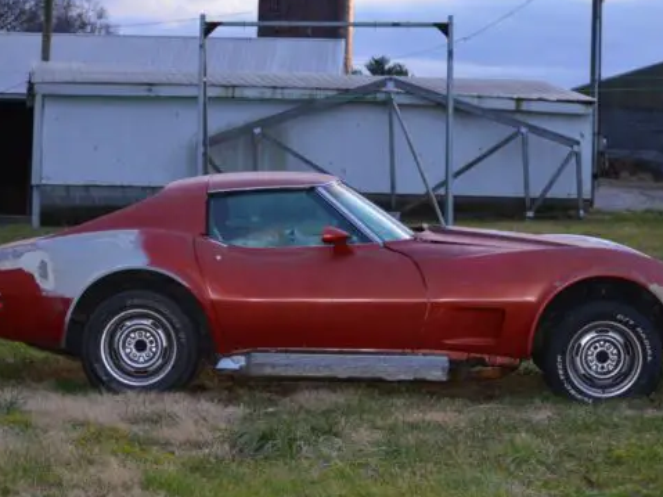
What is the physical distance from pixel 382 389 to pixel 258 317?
1036 mm

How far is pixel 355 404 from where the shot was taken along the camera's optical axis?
7406 mm

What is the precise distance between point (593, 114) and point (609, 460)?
21.6 m

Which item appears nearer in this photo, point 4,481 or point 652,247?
point 4,481

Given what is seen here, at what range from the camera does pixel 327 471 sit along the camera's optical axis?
5794 millimetres

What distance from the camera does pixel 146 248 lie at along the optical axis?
7.78 meters

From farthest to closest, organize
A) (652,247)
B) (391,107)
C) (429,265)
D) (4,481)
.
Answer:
(391,107) > (652,247) > (429,265) > (4,481)

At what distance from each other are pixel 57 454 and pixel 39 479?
15.2 inches

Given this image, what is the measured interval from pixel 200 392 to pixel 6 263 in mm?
1380

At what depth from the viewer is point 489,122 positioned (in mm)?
26075

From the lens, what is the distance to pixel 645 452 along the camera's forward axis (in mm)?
6121

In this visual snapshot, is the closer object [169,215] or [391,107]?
[169,215]

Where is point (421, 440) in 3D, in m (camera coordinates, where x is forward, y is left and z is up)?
(6.33, -0.43, -0.93)

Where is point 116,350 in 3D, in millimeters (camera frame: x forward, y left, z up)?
(7787, 1265, -604)

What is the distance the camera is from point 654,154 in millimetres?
45134

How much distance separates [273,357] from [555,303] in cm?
167

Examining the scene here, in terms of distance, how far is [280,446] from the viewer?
6186mm

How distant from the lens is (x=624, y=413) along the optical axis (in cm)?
714

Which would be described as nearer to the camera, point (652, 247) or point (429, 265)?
point (429, 265)

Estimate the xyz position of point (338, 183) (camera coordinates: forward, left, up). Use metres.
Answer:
(8.36, -0.04, 0.41)

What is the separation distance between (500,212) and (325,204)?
744 inches

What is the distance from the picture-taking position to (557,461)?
600 centimetres

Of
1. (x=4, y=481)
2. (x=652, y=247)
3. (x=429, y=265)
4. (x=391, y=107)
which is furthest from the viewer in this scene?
(x=391, y=107)
